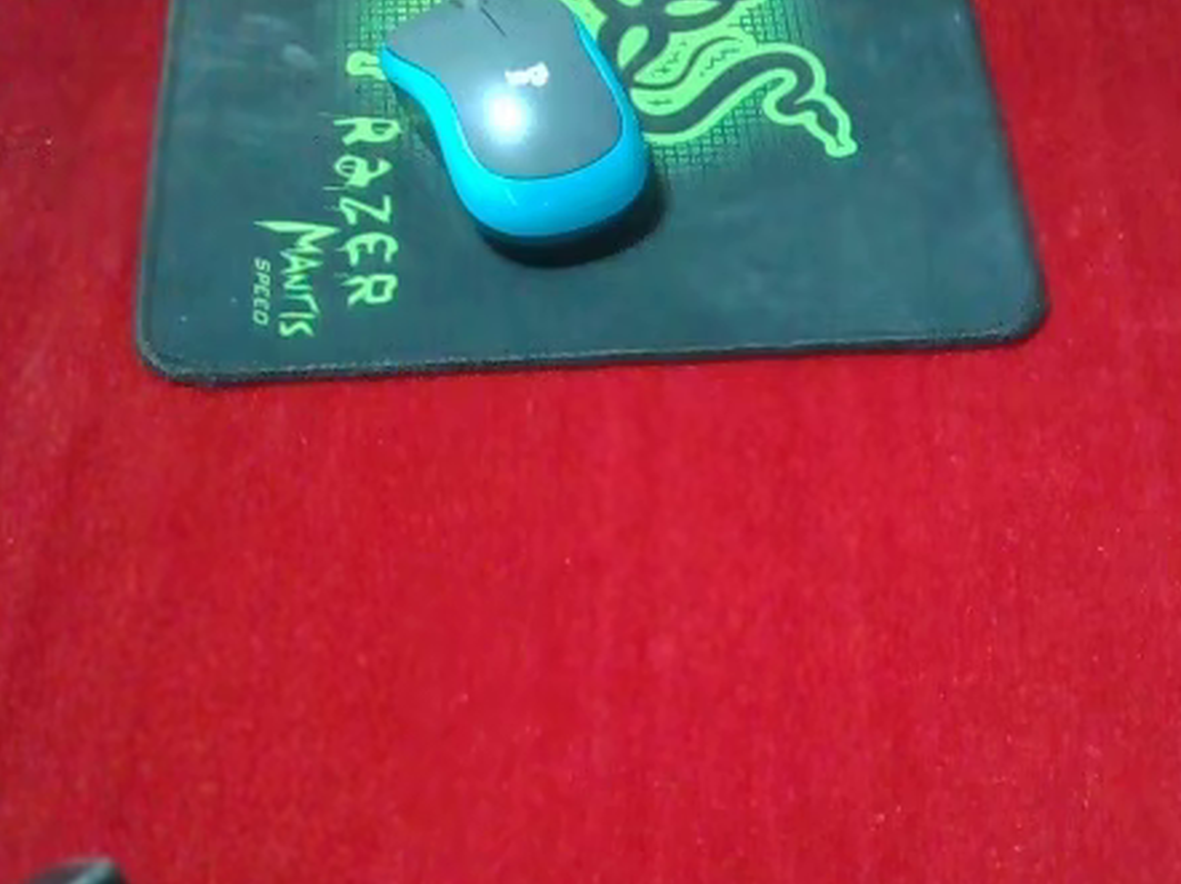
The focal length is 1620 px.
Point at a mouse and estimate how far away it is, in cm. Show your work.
Position in the image: (522, 100)
Edge pixels: (444, 160), (608, 64)
Span in pixels = √((608 - 444)² + (160 - 64)²) = 190 px
Physical span ≈ 5.2 cm
Depth = focal length × physical span / span in pixels = 1620 × 5.2 / 190 = 44.3 cm
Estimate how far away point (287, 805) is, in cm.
36.3
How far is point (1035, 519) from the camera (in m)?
0.414
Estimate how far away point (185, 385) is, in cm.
42.2
